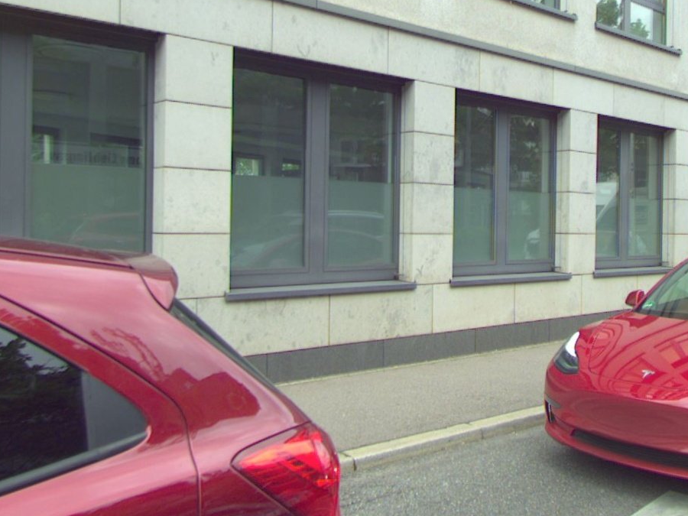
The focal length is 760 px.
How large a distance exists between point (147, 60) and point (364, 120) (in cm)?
619

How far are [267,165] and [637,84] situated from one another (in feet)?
19.6

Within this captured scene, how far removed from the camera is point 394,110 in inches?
307

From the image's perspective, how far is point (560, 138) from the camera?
30.8 ft

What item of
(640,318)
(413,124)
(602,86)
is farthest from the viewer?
(602,86)

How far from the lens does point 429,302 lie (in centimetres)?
779

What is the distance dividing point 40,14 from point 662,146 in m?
8.95

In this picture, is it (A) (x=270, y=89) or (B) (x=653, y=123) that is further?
(B) (x=653, y=123)

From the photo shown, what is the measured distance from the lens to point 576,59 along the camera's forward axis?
926cm

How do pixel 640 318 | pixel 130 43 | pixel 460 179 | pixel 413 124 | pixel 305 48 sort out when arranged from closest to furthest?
pixel 640 318 → pixel 130 43 → pixel 305 48 → pixel 413 124 → pixel 460 179

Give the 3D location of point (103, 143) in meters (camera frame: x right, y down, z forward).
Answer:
(-1.83, -0.84, 5.82)

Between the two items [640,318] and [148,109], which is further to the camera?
[148,109]

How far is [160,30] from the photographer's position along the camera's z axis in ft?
19.4

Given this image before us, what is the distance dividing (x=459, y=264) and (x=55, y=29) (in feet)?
15.5

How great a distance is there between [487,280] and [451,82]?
2.09 metres

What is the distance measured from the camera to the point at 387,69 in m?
7.30

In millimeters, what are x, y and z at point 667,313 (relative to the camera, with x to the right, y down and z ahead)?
(2231, 362, 5174)

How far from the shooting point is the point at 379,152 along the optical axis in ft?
24.8

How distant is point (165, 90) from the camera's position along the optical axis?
5.90 m

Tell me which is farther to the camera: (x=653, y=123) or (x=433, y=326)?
(x=653, y=123)

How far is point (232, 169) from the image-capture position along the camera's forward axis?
6.26 metres

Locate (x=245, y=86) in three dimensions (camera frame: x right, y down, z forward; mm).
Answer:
(-1225, -2056, 9362)

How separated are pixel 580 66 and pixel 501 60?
1.55 metres
